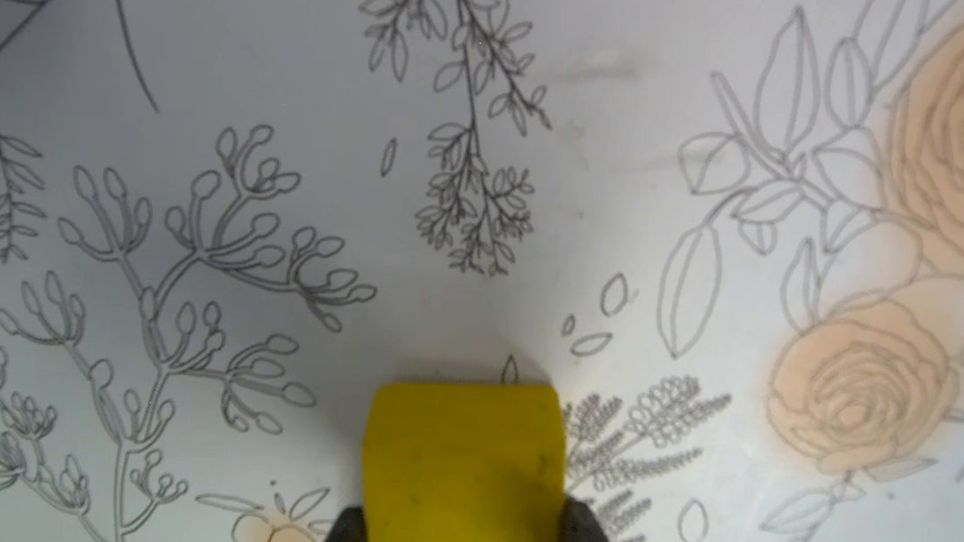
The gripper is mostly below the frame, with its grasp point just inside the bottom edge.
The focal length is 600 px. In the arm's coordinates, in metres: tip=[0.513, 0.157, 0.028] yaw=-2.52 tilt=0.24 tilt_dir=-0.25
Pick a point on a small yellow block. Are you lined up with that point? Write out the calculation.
Small yellow block: at (463, 451)
Where the gripper would land: (461, 538)
Offset right in the picture ≈ 0.001 m
Offset up in the picture ≈ 0.018 m
Picture right, in the arm's axes = (cos(yaw), sin(yaw)) = (cos(-2.52), sin(-2.52)) = (-0.813, -0.582)
Picture up, in the arm's axes = (-sin(yaw), cos(yaw)) = (0.582, -0.813)
Move = offset right · picture right + offset up · picture up = 0.001 · (-0.813, -0.582) + 0.018 · (0.582, -0.813) = (0.010, -0.015) m
Goal = tip + move = (0.513, 0.157) + (0.010, -0.015) = (0.523, 0.142) m
Distance to move = √(0.010² + (-0.015)²) = 0.018 m
Lined up (within 0.02 m)? 0.018 < 0.02, so yes
